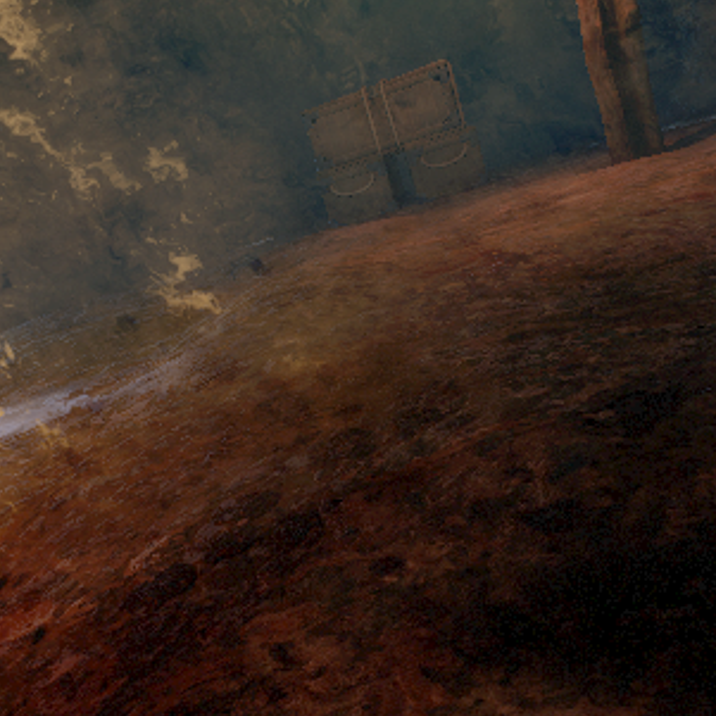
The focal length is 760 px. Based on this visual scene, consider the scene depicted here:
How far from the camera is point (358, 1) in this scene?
13.6 meters

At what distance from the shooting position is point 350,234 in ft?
28.9

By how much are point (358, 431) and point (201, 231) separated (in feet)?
36.6

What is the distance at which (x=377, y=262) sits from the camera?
611 centimetres

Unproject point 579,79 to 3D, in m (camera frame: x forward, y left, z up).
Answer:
(13.08, -3.59, 4.62)

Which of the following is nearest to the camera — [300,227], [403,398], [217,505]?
[217,505]

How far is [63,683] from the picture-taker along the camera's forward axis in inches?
66.7

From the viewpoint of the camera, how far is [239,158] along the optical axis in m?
13.7

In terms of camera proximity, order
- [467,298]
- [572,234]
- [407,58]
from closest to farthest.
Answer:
[467,298] → [572,234] → [407,58]

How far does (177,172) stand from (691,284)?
11926 mm

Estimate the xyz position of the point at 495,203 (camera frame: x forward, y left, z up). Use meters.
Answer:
(7.71, -1.32, 1.53)

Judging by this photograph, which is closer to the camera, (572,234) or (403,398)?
(403,398)

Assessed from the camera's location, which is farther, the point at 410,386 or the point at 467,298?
the point at 467,298

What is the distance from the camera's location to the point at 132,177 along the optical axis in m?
13.0

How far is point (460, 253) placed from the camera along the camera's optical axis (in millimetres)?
5539

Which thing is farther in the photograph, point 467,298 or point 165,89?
point 165,89

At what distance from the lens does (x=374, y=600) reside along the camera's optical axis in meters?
1.68

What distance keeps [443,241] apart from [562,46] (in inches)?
334

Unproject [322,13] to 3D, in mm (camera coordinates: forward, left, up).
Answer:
(13807, 718, 6242)

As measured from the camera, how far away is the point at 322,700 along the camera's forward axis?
4.64 ft

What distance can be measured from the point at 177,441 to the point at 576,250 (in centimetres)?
261

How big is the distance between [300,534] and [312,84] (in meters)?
13.7

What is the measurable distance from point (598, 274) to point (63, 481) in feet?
9.17
